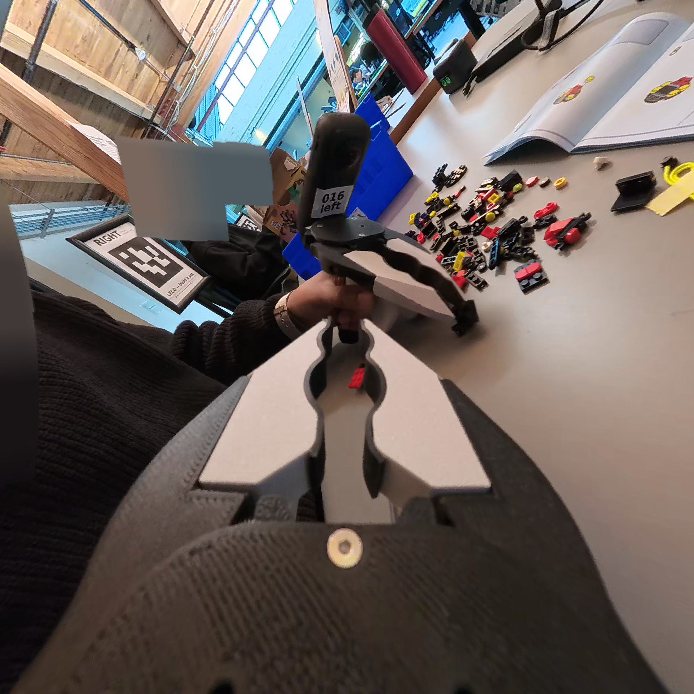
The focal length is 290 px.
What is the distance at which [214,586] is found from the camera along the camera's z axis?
45 millimetres

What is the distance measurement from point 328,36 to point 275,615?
1.58m

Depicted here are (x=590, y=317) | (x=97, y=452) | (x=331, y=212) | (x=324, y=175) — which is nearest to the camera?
(x=590, y=317)

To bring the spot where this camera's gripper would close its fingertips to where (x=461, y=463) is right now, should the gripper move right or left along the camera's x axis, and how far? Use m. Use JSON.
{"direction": "right", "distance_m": 0.027}

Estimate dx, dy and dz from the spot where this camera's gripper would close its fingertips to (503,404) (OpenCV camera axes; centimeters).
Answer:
(9.0, 4.8, 1.6)

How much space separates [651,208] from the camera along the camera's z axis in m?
0.16

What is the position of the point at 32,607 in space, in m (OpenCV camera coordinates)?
(-0.157, 0.130, 0.145)

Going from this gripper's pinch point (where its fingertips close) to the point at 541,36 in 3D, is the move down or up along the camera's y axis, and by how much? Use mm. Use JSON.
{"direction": "up", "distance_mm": 440}

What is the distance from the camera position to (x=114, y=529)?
0.184 feet

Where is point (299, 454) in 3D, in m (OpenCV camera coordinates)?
(-0.011, 0.026, 0.069)

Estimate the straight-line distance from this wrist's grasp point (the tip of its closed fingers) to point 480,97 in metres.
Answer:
0.57

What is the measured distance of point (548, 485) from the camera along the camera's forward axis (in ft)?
0.21

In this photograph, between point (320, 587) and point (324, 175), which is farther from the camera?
point (324, 175)

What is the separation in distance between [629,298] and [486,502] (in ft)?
0.51

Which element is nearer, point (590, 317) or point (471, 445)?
point (471, 445)

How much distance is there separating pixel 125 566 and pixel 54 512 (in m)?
0.19

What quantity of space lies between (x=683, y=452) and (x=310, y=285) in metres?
0.27

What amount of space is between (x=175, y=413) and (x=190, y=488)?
0.26 meters

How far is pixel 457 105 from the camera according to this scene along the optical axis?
1.832 feet

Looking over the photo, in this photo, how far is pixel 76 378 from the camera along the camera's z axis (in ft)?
0.76

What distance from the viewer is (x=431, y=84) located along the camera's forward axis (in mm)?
763

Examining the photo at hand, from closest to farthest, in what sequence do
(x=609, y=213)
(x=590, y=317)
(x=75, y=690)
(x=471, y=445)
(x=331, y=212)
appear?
(x=75, y=690)
(x=471, y=445)
(x=590, y=317)
(x=609, y=213)
(x=331, y=212)

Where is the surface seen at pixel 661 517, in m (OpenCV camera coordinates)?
(0.110, 0.059, 0.102)

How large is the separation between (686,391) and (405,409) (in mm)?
120

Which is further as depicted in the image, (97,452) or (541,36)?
(541,36)

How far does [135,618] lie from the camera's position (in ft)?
0.14

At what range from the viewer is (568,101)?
24.1 centimetres
